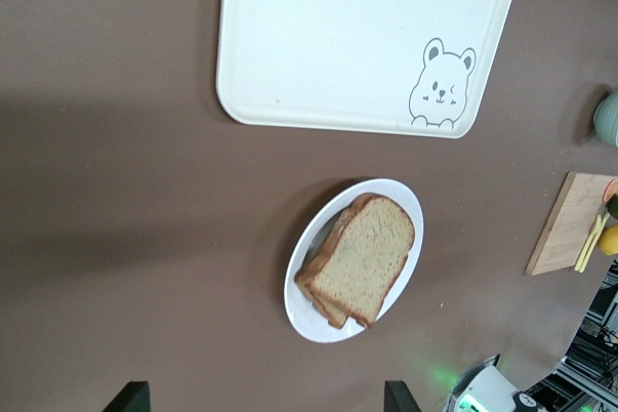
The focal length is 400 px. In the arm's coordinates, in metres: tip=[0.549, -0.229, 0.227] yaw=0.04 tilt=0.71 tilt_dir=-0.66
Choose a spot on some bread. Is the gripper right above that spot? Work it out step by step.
Bread: at (359, 260)
Where the gripper would land: (129, 200)
Gap right in the image: about 0.216 m
Gap up in the image: about -0.112 m
Image right, in the arm's axes = (cos(yaw), sin(yaw)) = (cos(0.04), sin(0.04)) = (0.999, 0.040)
Image up, in the arm's axes = (-sin(yaw), cos(yaw)) = (-0.040, 0.999)
Move = gap right * image right + gap up * image up = 0.216 * (0.999, 0.040) + (-0.112) * (-0.040, 0.999) = (0.220, -0.103) m
Goal = tip + move = (0.549, -0.229) + (0.220, -0.103) = (0.769, -0.332) m
Length of the move = sqrt(0.220^2 + (-0.103)^2) = 0.243 m
Lined up (within 0.02 m)? 0.243 >= 0.02, so no
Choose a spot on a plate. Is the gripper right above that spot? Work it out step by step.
Plate: at (312, 326)
Where the gripper would land: (129, 200)
Gap right in the image: about 0.174 m
Gap up in the image: about -0.211 m
Image right, in the arm's axes = (cos(yaw), sin(yaw)) = (cos(0.04), sin(0.04)) = (0.999, 0.040)
Image up, in the arm's axes = (-sin(yaw), cos(yaw)) = (-0.040, 0.999)
Move = gap right * image right + gap up * image up = 0.174 * (0.999, 0.040) + (-0.211) * (-0.040, 0.999) = (0.182, -0.204) m
Goal = tip + move = (0.549, -0.229) + (0.182, -0.204) = (0.731, -0.433) m
Length of the move = sqrt(0.182^2 + (-0.204)^2) = 0.273 m
Lined up (within 0.02 m)? 0.273 >= 0.02, so no
